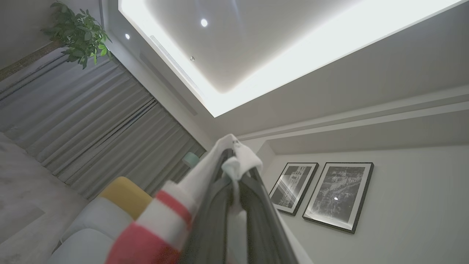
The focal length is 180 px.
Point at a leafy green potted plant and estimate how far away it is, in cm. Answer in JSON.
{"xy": [79, 30], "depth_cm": 225.0}
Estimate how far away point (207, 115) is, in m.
3.444
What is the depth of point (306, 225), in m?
1.418
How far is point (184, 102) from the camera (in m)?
3.625
